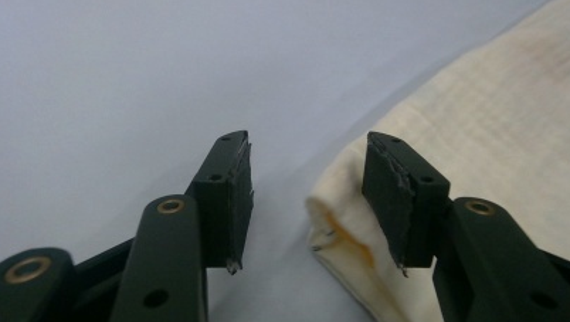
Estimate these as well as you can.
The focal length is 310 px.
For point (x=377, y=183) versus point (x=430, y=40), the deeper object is point (x=430, y=40).
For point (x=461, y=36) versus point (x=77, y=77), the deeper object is point (x=461, y=36).
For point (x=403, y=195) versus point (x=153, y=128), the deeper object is point (x=153, y=128).
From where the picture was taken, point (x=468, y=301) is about 61 mm away.
